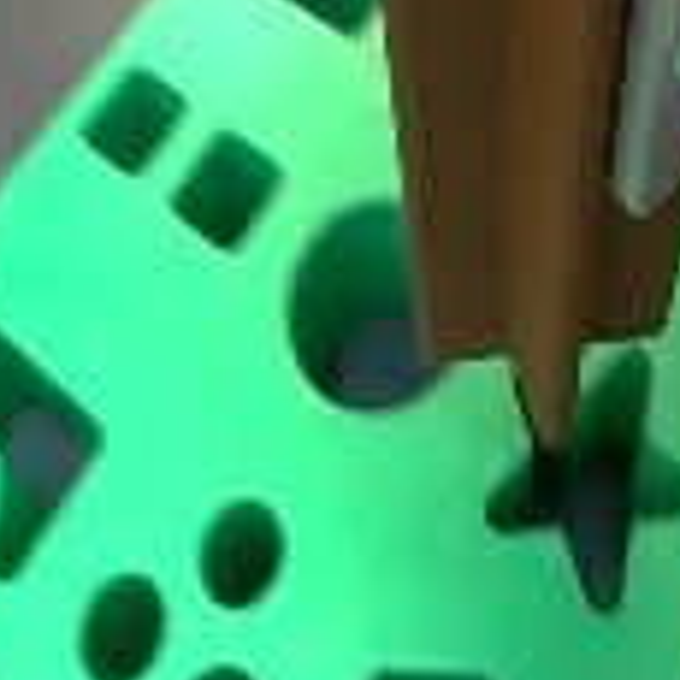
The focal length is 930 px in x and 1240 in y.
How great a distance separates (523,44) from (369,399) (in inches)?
7.17

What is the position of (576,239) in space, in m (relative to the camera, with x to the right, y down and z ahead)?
(0.037, -0.012, 0.139)

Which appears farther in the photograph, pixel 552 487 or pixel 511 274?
pixel 552 487

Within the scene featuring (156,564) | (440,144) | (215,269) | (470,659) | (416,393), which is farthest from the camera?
(416,393)

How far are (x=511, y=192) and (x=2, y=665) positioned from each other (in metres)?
0.16

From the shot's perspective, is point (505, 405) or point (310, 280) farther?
point (310, 280)

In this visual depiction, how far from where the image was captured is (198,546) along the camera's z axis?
24.6 centimetres

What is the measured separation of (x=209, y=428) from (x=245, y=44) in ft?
0.34

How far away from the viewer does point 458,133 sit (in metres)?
0.15

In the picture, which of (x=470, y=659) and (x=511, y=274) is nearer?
(x=511, y=274)

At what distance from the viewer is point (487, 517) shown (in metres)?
0.24

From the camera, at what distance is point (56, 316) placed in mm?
278

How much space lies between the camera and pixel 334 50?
30.0cm

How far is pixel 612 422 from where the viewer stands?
274mm

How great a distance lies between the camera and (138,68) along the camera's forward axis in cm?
30.9

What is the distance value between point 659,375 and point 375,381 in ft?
0.32

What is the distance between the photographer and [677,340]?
245 millimetres

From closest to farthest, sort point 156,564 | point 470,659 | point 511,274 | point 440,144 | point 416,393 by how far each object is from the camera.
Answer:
point 440,144
point 511,274
point 470,659
point 156,564
point 416,393

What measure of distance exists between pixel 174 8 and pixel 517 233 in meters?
0.19

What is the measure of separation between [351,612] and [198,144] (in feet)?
0.40

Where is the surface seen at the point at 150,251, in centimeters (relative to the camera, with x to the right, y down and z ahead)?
(-5.5, -2.0, 28.1)

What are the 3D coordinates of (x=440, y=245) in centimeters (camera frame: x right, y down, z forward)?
(1.8, -1.3, 16.5)

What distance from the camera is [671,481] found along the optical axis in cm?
24.1
